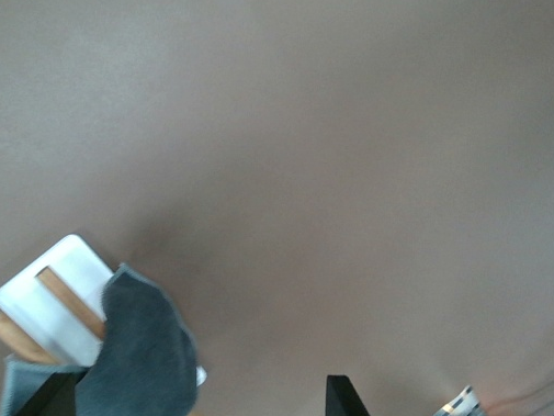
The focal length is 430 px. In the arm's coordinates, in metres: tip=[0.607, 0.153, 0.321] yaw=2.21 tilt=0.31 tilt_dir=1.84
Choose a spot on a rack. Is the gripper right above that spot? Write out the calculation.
Rack: at (56, 291)
Where the gripper would land: (136, 222)
Offset right in the image ≈ -0.076 m
Offset up in the image ≈ -0.034 m
Image right, in the arm's axes = (cos(yaw), sin(yaw)) = (cos(2.21), sin(2.21)) = (-0.597, 0.803)
Image up, in the arm's axes = (-sin(yaw), cos(yaw)) = (-0.803, -0.597)
Move = offset right · image right + offset up · image up = -0.076 · (-0.597, 0.803) + (-0.034) · (-0.803, -0.597) = (0.073, -0.041) m
New position = tip + move = (0.607, 0.153) + (0.073, -0.041) = (0.680, 0.112) m
Distance to move = √(0.073² + (-0.041)²) = 0.084 m
Lined up (within 0.02 m)? 0.084 ≥ 0.02, so no
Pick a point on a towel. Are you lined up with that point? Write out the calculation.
Towel: at (137, 391)
Where the gripper would land: (136, 222)
Offset right in the image ≈ -0.018 m
Offset up in the image ≈ -0.113 m
Image right, in the arm's axes = (cos(yaw), sin(yaw)) = (cos(2.21), sin(2.21)) = (-0.597, 0.803)
Image up, in the arm's axes = (-sin(yaw), cos(yaw)) = (-0.803, -0.597)
Move = offset right · image right + offset up · image up = -0.018 · (-0.597, 0.803) + (-0.113) · (-0.803, -0.597) = (0.101, 0.053) m
New position = tip + move = (0.607, 0.153) + (0.101, 0.053) = (0.708, 0.206) m
Distance to move = √(0.101² + 0.053²) = 0.114 m
Lined up (within 0.02 m)? 0.114 ≥ 0.02, so no
